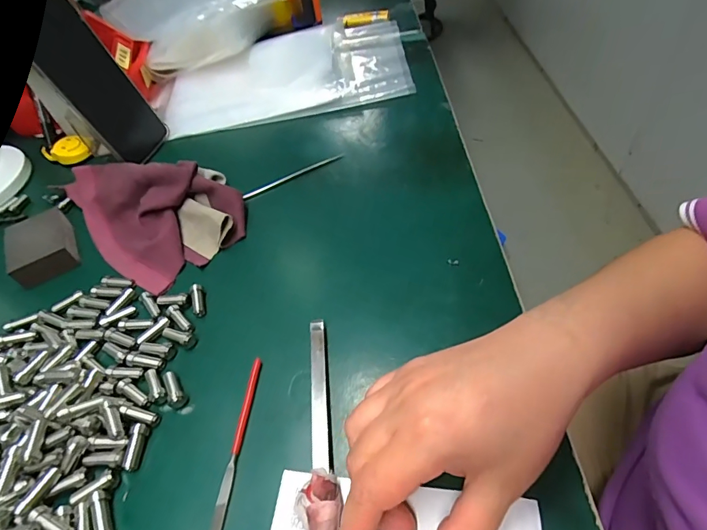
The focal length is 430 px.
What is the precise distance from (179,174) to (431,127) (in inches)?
10.16

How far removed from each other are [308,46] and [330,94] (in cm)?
9.5

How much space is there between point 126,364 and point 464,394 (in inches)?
9.52

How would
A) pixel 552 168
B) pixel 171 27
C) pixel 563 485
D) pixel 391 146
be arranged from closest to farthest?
pixel 563 485
pixel 391 146
pixel 171 27
pixel 552 168

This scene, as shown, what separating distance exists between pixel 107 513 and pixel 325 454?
131 mm

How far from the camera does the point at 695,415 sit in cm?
21.1

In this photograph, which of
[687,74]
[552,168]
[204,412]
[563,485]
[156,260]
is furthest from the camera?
[552,168]

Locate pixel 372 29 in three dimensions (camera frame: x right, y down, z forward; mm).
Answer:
(26, -323, 583)

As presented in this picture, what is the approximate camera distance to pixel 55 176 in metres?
0.50

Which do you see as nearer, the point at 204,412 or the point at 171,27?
the point at 204,412

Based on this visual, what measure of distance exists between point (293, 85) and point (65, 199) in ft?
0.91

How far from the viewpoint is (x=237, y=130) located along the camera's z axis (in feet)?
1.61

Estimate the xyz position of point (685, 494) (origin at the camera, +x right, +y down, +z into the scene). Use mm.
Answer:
(159, 110, 204)

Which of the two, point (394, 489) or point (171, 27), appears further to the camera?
point (171, 27)

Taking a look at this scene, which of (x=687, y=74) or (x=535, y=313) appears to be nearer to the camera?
(x=535, y=313)

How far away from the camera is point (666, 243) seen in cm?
28.8

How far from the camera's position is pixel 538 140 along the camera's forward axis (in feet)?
5.56

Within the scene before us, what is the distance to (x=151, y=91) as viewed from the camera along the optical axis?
562 millimetres

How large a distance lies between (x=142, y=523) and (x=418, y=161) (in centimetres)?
36.0

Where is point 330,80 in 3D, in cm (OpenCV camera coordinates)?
(-2.6, -21.2, 49.2)

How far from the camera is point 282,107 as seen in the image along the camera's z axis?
0.50 m

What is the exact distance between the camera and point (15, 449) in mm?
257

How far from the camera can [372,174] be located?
418mm
